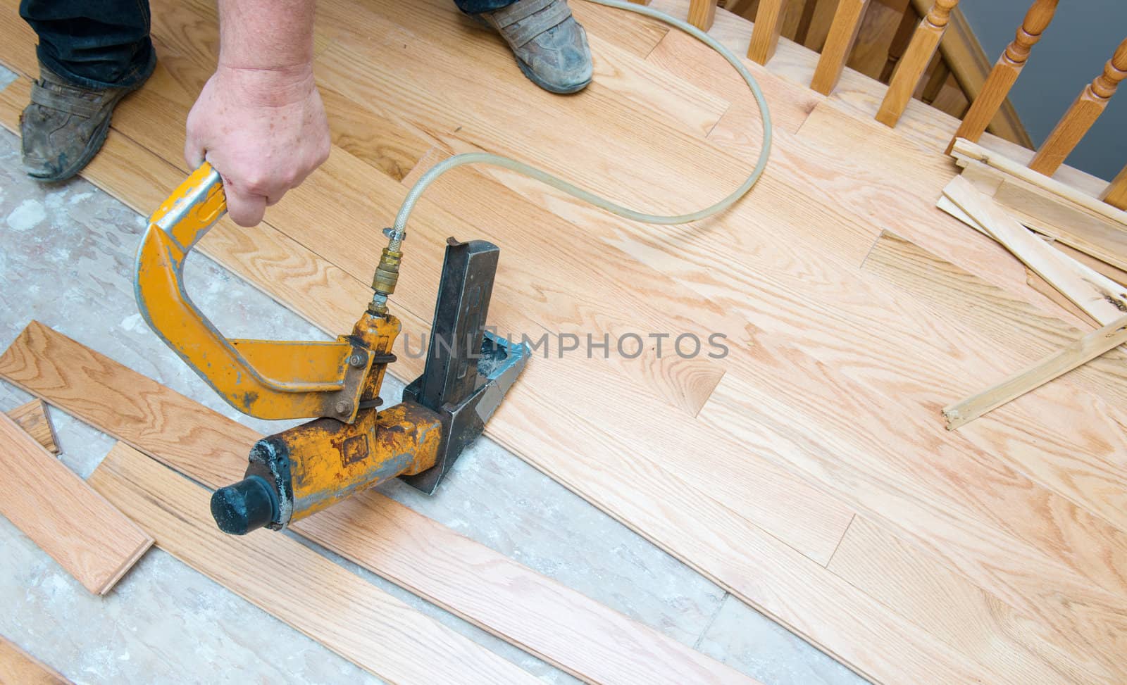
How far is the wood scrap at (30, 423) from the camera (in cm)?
136.4
